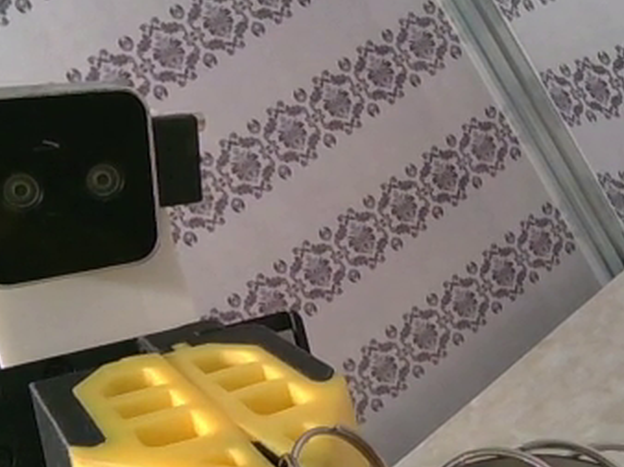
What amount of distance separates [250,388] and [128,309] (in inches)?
2.24

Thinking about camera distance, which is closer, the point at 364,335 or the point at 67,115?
the point at 67,115

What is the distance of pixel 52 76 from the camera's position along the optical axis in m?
0.695

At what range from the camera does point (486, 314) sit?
834 millimetres

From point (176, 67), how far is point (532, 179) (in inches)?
16.58

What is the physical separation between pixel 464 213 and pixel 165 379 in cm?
71.3

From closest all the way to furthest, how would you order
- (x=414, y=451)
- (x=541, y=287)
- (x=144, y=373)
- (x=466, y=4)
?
1. (x=144, y=373)
2. (x=414, y=451)
3. (x=466, y=4)
4. (x=541, y=287)

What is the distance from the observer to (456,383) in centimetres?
82.4

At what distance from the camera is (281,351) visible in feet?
0.493

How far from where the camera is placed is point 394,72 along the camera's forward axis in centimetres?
79.4

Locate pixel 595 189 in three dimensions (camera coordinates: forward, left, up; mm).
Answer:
(833, -325, 50)

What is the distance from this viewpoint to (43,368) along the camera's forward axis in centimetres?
15.9

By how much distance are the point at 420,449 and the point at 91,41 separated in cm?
52.1

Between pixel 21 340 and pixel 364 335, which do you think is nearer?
pixel 21 340

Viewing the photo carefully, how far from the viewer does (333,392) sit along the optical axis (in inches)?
5.12

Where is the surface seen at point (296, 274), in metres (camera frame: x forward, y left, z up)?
(0.768, 0.017, -0.043)

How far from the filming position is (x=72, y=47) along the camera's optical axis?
2.295 feet

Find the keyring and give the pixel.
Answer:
(344, 455)
